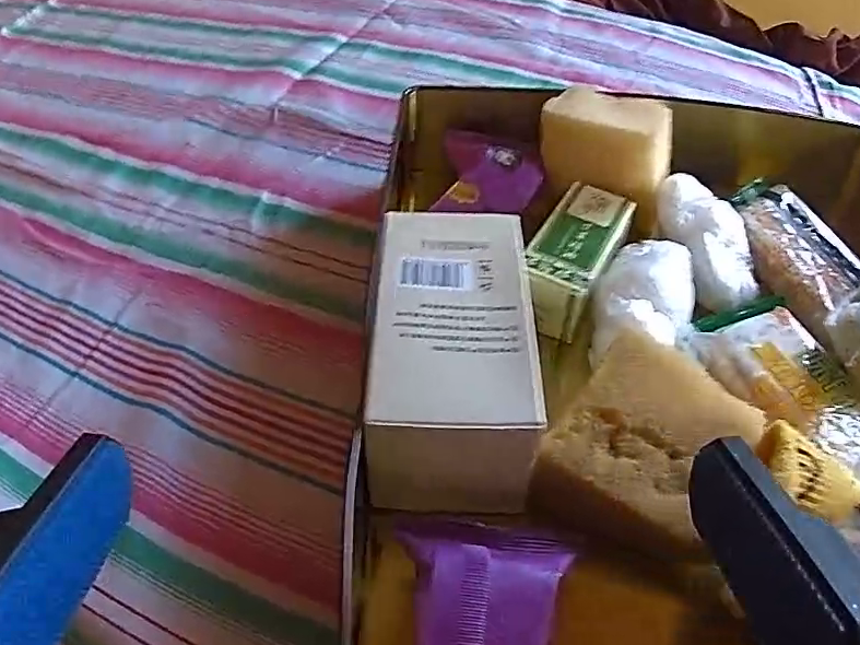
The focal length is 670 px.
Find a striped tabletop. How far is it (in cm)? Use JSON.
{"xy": [65, 155], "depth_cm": 37.6}
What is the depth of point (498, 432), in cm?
18.3
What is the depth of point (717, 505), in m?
0.092
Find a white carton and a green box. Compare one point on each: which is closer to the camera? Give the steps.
White carton: at (452, 341), depth ~ 20.7 cm
Green box: at (578, 259), depth ~ 26.8 cm
Comparison: 20.7 < 26.8
Answer: white carton
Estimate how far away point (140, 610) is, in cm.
18.6
